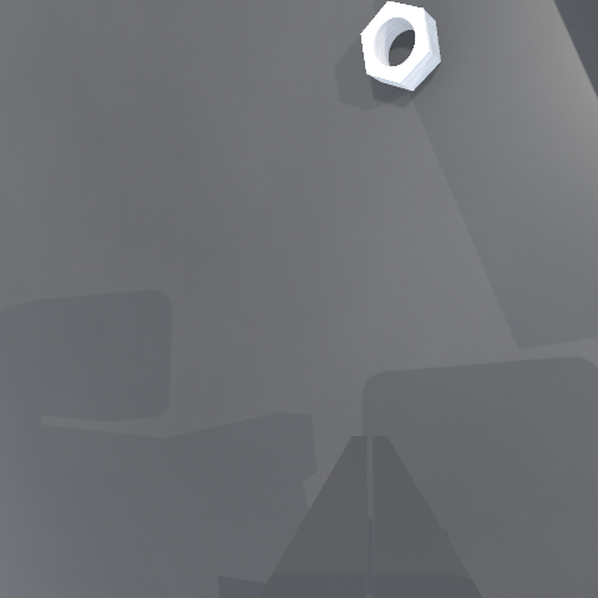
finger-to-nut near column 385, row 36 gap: 0.083 m.
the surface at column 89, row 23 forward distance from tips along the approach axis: 0.072 m.
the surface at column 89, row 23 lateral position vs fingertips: Left by 0.079 m.
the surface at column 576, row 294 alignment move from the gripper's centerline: Right by 0.037 m / up by 0.032 m.
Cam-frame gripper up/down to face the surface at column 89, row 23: Up.
